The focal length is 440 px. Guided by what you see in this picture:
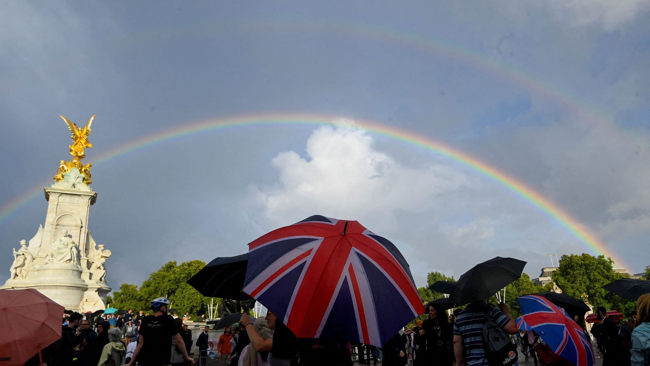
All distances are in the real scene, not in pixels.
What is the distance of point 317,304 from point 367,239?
81cm

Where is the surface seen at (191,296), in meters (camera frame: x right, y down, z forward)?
(-22.62, 19.17, 74.12)

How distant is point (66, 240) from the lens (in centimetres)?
4128

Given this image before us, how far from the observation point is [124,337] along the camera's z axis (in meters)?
19.8

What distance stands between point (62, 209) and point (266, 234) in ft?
166

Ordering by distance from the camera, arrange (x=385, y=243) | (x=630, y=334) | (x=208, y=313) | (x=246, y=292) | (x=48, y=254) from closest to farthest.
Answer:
(x=246, y=292), (x=385, y=243), (x=630, y=334), (x=48, y=254), (x=208, y=313)

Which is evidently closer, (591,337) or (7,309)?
(7,309)

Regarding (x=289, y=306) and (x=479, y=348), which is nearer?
(x=289, y=306)

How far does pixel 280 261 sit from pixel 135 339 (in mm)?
14194

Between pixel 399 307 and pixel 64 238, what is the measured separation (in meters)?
45.7

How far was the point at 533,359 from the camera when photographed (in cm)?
2233

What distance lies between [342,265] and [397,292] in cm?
53

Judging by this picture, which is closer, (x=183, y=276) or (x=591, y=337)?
(x=591, y=337)

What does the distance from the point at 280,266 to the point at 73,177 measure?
182 feet

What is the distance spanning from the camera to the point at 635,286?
8844 millimetres

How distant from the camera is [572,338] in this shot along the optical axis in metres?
5.87

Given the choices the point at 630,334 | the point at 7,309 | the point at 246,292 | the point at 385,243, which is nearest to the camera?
the point at 246,292

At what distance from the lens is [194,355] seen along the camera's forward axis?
2061 cm

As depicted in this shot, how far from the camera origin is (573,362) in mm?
5766

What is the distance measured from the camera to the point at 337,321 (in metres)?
3.33

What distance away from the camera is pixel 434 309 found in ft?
21.0

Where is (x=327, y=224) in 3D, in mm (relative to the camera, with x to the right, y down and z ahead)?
(23, 374, 3965)

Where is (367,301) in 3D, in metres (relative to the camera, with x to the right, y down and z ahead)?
(0.33, 0.92, 3.40)
